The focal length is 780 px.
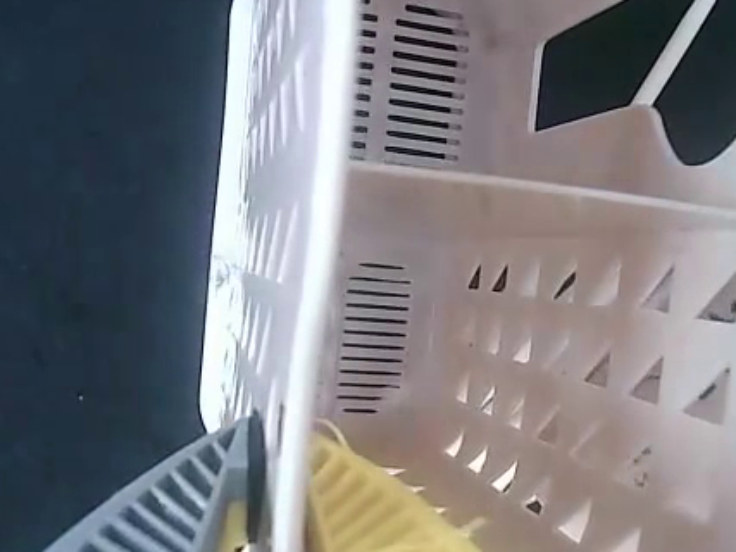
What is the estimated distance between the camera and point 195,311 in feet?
0.860

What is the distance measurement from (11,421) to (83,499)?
37 millimetres

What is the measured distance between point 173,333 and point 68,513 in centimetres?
7.6

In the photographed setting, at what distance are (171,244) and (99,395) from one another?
5.9 cm

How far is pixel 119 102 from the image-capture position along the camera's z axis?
0.258 meters

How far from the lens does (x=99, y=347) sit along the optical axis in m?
0.265

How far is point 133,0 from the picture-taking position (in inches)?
10.08

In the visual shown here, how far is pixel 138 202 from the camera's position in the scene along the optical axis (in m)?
0.261

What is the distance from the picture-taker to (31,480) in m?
0.271

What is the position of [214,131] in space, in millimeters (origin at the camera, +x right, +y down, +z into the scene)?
(-50, -47, 257)

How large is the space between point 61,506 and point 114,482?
22mm

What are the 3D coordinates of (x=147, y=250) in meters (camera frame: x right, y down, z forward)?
(-0.074, -0.008, 0.262)

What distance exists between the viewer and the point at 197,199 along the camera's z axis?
0.259 metres

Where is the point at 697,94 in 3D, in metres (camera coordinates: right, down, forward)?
(0.102, -0.056, 0.252)

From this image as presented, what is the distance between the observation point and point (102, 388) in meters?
0.266

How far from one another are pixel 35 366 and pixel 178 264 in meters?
0.063

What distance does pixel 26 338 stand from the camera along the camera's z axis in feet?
0.877

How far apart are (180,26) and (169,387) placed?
0.388ft
